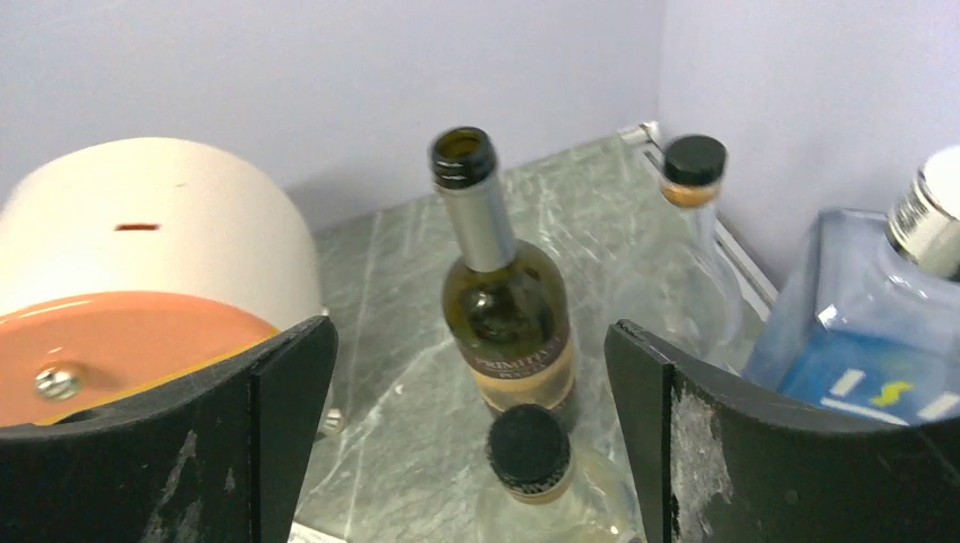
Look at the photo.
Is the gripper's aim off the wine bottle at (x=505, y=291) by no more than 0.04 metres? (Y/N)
N
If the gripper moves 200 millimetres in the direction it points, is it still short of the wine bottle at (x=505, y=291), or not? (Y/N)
N
